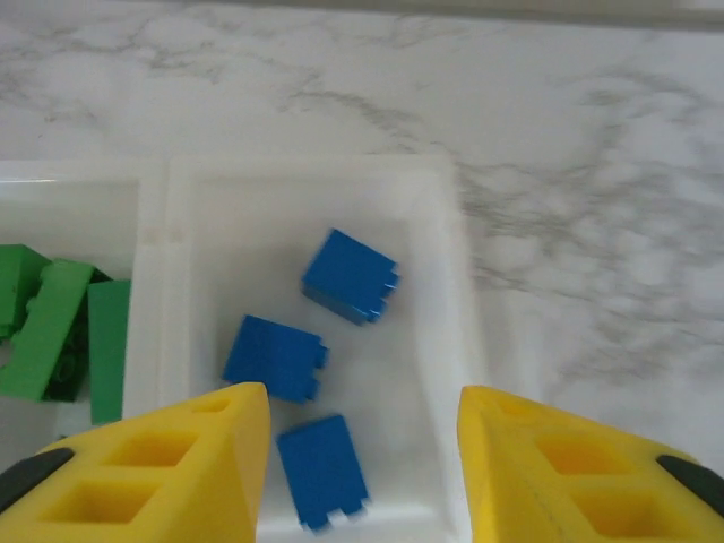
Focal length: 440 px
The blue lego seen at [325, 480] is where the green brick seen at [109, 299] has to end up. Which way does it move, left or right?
right
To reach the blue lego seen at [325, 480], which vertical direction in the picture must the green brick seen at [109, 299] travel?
down
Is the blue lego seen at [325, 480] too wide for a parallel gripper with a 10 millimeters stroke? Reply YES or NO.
YES
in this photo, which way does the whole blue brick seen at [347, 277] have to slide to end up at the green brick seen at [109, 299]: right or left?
left
